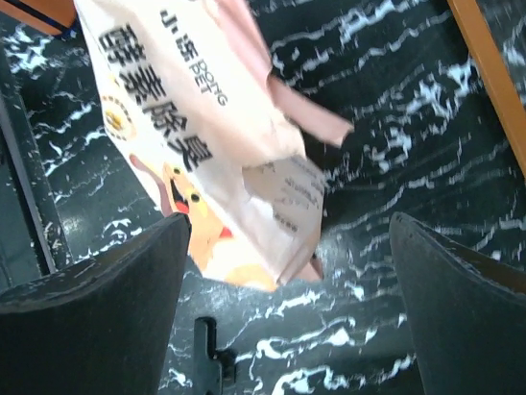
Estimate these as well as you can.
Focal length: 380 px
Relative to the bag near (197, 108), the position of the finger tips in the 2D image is lower.
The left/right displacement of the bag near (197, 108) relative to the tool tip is 63 mm to the left.
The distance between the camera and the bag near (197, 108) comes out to 247 mm.
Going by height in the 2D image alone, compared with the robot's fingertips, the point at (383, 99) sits higher.
